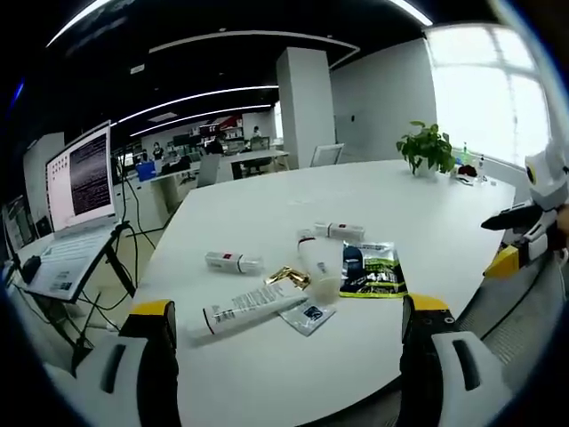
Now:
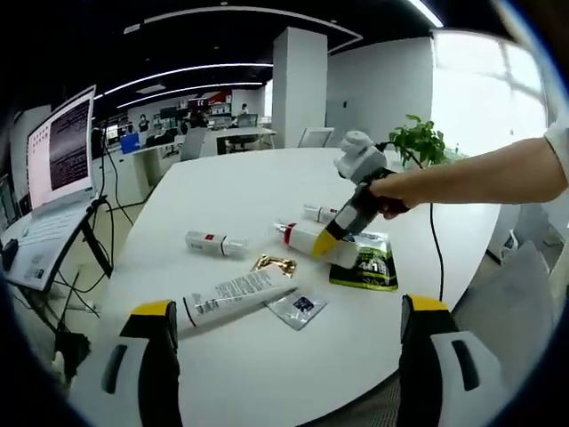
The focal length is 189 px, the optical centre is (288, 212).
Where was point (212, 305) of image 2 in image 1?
[229, 315]
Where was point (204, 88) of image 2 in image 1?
[215, 114]
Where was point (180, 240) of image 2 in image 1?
[201, 260]
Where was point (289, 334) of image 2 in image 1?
[298, 340]
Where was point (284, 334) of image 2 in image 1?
[294, 340]
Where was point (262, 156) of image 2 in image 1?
[276, 178]
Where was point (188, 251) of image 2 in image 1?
[208, 270]
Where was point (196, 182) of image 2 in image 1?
[213, 207]
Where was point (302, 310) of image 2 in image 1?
[312, 318]
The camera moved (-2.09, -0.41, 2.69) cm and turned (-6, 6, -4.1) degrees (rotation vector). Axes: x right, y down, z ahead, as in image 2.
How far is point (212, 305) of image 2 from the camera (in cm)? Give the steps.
In image 1: (229, 315)
Lens distortion: too large to triangulate
Depth by eye: about 20.0 cm
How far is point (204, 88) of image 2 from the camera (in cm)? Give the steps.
In image 1: (215, 114)
Lens distortion: too large to triangulate
Depth by eye: about 471.0 cm
